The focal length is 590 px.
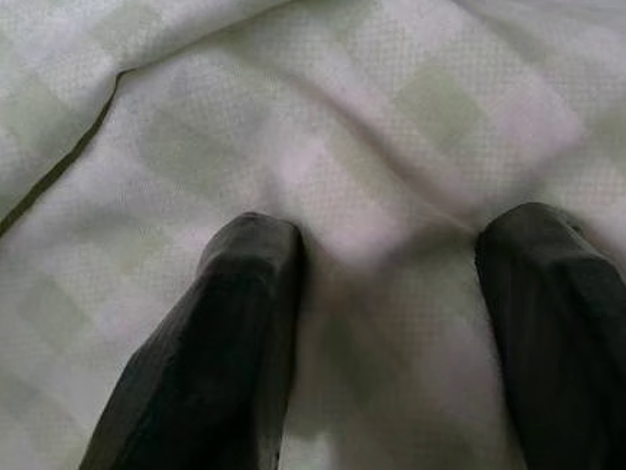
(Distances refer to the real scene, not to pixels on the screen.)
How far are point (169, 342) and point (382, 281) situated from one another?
3.6 centimetres

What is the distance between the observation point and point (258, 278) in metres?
0.08

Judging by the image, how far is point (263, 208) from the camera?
9.9 centimetres

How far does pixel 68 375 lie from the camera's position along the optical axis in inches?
4.34

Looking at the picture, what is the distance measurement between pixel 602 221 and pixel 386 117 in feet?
0.12

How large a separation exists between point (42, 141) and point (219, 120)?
0.096ft

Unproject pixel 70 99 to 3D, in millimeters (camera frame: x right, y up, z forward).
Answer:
(-39, 22, 95)

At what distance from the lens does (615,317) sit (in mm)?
64

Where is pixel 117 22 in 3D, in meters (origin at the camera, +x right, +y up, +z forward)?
(-0.031, 0.034, 0.094)

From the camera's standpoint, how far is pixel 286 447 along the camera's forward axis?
9.6 centimetres

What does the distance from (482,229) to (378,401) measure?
0.03m

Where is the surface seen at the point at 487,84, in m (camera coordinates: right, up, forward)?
(0.028, 0.024, 0.093)

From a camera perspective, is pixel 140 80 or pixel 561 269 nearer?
pixel 561 269

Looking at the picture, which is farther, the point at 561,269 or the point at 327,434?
the point at 327,434

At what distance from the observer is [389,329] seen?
0.09 metres

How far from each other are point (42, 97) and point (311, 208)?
4.7cm

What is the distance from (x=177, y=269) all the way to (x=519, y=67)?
66 mm

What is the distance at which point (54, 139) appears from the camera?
9.9 cm

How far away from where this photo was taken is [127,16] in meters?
0.09

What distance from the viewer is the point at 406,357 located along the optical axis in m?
0.09
